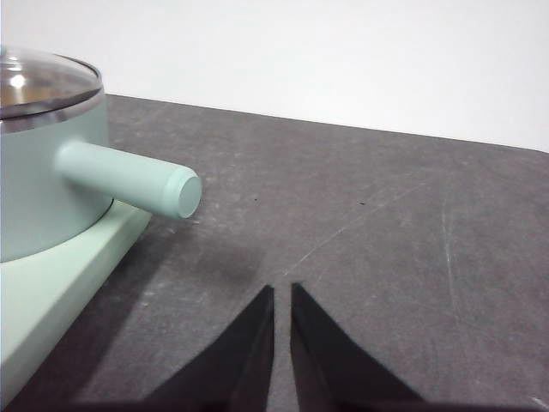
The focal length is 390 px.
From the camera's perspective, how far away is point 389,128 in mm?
714

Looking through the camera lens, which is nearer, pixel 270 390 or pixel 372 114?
pixel 270 390

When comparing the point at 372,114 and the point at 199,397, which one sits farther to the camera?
the point at 372,114

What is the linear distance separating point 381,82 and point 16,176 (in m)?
0.59

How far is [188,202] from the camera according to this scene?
224mm

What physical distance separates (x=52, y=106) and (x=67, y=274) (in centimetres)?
9.8

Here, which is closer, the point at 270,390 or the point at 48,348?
the point at 48,348

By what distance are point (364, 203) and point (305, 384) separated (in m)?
0.38

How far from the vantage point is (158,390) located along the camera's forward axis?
70mm

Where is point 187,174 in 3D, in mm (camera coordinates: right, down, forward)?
(-53, -17, 217)

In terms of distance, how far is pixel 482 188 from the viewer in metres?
0.54

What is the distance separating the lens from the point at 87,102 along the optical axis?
9.63 inches

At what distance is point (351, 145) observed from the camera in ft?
2.09

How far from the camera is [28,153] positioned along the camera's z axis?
0.22 meters

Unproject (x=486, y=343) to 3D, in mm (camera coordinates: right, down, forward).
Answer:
(155, 105, 293)

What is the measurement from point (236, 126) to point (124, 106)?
204 millimetres

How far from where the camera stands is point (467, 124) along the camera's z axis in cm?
69.4

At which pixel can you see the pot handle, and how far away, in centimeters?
(129, 178), 21.6 centimeters
